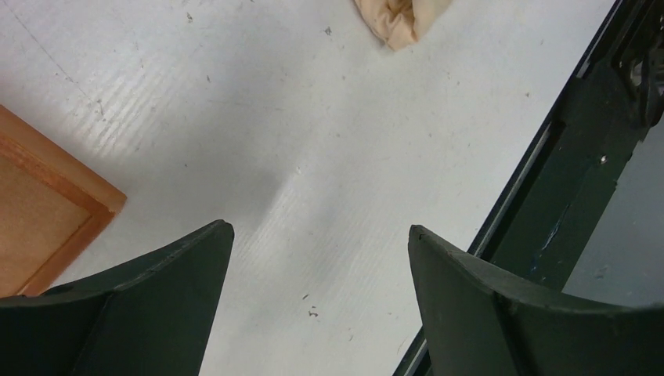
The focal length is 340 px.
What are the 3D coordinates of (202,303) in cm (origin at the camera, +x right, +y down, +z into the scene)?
(-4.4, 3.8, 11.7)

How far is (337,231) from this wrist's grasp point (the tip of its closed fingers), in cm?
10.4

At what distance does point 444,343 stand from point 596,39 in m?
0.414

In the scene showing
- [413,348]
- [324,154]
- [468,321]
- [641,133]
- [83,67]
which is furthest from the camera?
[641,133]

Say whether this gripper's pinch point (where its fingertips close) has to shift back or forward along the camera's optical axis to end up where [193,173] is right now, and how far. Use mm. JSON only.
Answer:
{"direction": "forward", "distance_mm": 53}

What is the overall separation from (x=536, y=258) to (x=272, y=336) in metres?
0.293

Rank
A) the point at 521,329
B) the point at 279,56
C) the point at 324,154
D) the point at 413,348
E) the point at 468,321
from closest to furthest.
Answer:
the point at 521,329 → the point at 468,321 → the point at 279,56 → the point at 324,154 → the point at 413,348

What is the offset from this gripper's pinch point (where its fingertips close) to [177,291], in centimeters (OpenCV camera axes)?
(-3.9, 1.2, -5.1)

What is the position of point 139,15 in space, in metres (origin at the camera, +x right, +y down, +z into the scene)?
(-0.102, -0.095, 0.179)

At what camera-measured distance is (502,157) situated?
31.8 cm

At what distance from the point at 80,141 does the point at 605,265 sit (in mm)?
564

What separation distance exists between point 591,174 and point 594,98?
0.085 meters

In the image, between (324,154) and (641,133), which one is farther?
(641,133)

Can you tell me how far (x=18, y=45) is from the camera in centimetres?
16.0

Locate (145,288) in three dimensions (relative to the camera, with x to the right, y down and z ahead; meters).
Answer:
(-0.045, 0.023, 0.082)

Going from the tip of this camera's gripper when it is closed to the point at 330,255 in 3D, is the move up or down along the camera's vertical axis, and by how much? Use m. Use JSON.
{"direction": "down", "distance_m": 0.030}

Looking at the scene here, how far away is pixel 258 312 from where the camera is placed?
0.235 metres

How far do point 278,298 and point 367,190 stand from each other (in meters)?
0.102

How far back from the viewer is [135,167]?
189 mm

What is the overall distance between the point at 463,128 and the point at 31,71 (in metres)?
0.291

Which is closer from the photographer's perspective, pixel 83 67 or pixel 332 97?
pixel 83 67

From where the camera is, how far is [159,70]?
0.613 ft

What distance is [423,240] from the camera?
125mm

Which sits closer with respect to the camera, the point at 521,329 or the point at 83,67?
the point at 521,329

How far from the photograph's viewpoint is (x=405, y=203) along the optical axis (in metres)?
0.276

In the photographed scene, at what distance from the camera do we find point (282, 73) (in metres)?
0.217

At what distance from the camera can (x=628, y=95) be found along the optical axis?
15.52 inches
